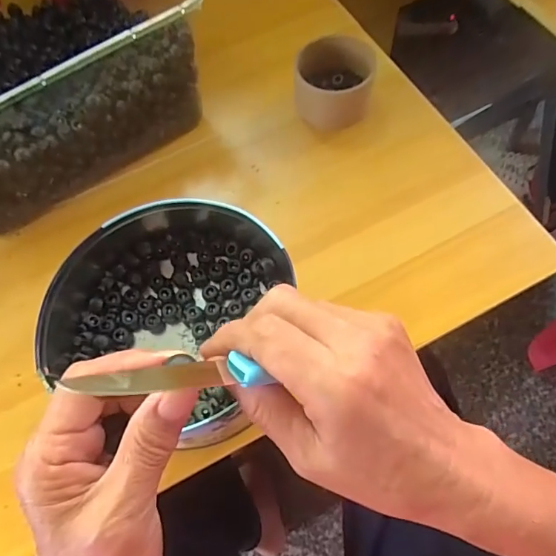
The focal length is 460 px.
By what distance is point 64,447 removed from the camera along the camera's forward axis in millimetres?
199

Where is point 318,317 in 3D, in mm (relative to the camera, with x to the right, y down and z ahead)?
(19, 18, 215)

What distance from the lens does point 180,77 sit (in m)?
0.444

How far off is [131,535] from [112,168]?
39.3 cm

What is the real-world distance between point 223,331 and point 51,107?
0.392 metres

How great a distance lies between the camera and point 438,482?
201 mm

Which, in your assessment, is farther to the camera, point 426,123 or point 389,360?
point 426,123

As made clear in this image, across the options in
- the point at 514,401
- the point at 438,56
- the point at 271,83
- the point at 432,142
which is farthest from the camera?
the point at 438,56

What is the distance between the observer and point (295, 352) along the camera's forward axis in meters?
0.198

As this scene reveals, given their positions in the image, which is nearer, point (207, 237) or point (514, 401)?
point (207, 237)

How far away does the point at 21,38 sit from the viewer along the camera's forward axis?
530 mm

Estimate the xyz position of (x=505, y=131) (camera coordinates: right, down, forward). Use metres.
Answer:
(0.558, -0.358, 1.132)

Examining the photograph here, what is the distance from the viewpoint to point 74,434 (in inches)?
7.95

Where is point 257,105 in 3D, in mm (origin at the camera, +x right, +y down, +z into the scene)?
(-24, -203, 546)

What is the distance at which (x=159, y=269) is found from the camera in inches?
16.71

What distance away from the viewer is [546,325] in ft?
2.975

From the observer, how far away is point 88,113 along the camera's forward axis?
0.409m

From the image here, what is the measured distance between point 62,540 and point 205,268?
0.260 metres

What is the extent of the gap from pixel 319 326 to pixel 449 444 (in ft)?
0.262

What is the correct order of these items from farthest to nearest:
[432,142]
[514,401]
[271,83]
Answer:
[514,401] → [271,83] → [432,142]

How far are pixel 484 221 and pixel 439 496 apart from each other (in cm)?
30.5

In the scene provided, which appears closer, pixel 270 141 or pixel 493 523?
pixel 493 523

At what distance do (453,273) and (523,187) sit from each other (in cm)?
66.7
